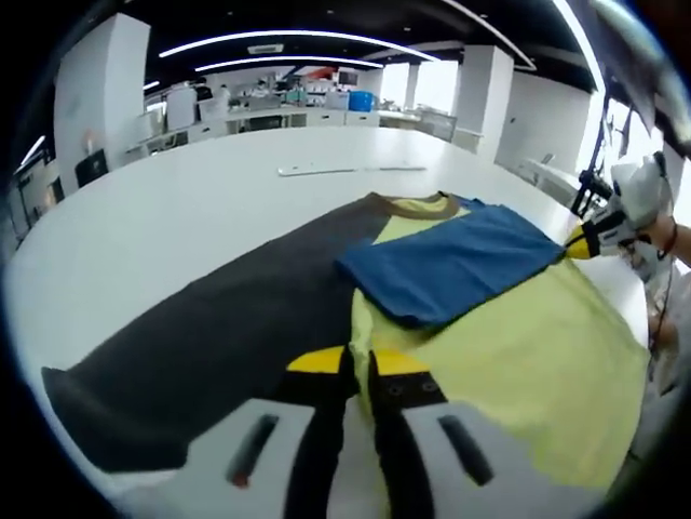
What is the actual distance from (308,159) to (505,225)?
374 mm

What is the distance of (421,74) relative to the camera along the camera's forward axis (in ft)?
15.14

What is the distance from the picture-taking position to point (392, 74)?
5.21 m

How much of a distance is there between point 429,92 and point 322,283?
649.8 centimetres

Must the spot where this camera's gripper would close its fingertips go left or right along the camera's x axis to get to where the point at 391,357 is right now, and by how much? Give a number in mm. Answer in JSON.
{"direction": "right", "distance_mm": 20}

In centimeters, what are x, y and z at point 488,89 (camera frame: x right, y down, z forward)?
(237.8, -295.0, 272.3)

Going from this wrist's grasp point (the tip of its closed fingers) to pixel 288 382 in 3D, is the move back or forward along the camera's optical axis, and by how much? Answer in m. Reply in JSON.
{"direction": "back", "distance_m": 0.046}

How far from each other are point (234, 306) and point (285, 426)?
113mm

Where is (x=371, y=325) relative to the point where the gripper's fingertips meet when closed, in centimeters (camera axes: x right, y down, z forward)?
(1.3, -0.7, 1.2)

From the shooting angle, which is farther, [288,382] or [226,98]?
[226,98]

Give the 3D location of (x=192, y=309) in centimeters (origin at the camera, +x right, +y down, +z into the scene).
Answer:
(-12.0, 4.0, 13.4)

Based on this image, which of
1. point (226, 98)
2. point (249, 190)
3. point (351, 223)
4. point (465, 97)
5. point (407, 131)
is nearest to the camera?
point (351, 223)

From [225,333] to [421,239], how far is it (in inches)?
7.34

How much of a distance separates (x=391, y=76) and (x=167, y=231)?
7.50 metres

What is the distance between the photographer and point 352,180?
1.142 ft

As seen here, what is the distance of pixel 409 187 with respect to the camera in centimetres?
34.4

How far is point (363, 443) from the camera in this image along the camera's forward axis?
0.08 m

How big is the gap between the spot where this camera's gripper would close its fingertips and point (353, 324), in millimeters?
15

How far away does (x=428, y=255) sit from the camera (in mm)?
197

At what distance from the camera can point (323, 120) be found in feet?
6.61

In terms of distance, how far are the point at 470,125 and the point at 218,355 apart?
15.542ft

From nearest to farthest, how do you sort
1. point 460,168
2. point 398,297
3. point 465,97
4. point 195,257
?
point 398,297, point 195,257, point 460,168, point 465,97

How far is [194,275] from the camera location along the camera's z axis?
16.0 cm

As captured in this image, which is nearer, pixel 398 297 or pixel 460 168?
pixel 398 297

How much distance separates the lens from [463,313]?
0.15 m

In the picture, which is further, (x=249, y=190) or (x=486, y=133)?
(x=486, y=133)

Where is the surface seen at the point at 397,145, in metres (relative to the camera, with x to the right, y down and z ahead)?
(0.129, -0.331, 0.625)
